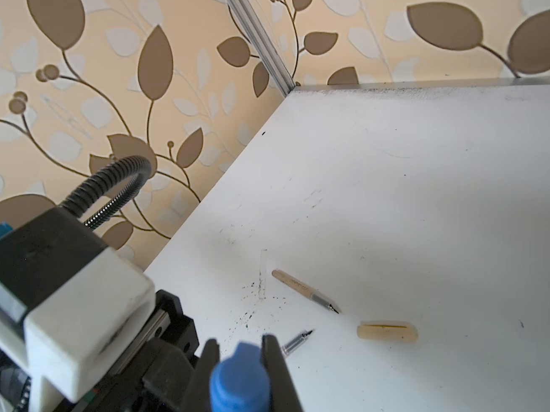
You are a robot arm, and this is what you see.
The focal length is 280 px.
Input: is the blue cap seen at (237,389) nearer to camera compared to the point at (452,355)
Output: Yes
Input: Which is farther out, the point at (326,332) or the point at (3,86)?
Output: The point at (3,86)
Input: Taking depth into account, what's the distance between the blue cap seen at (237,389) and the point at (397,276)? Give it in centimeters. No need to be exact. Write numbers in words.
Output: Thirty-four centimetres
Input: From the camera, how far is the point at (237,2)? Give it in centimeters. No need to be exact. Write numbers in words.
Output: Sixty-seven centimetres
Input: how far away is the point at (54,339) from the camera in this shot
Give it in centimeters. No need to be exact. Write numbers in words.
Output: Seven centimetres
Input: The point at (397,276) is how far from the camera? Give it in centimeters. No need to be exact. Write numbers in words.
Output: Thirty-seven centimetres
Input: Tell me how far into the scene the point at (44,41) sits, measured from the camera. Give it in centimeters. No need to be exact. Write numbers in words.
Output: Forty-nine centimetres
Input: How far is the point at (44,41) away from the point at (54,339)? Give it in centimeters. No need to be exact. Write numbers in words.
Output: Sixty-seven centimetres
